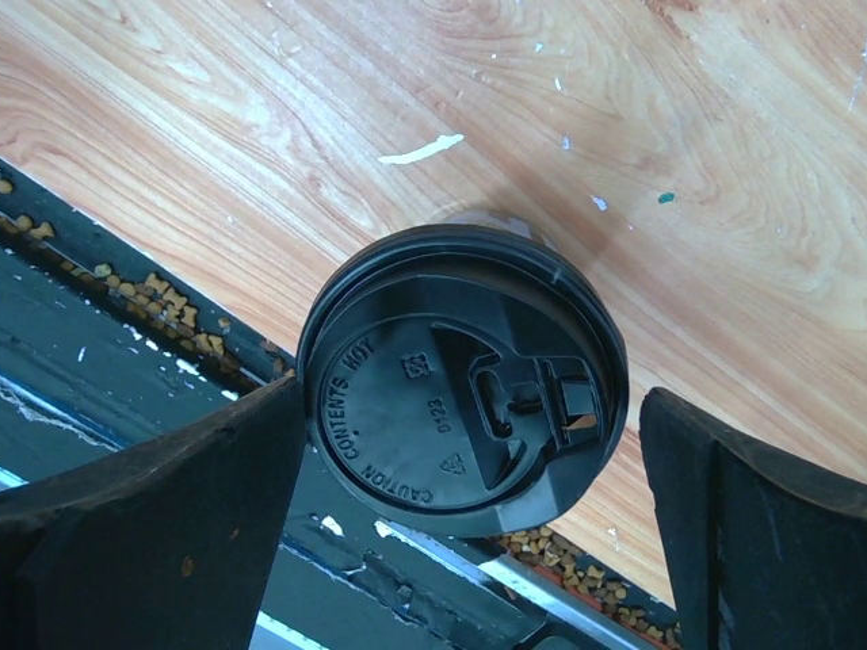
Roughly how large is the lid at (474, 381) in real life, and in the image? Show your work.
Real size ≈ 8.2 cm
Edge pixels: (305, 381), (625, 381)
Size in pixels = 625 - 305 = 320 px
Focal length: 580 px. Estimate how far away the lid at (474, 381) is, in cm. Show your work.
Distance = focal length × real size / size in pixels = 580 × 8.2 / 320 = 14.9 cm
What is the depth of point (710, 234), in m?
0.228
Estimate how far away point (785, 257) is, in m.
0.229
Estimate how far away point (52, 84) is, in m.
0.223
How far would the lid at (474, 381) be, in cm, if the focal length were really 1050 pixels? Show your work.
Distance = focal length × real size / size in pixels = 1050 × 8.2 / 320 = 26.9 cm
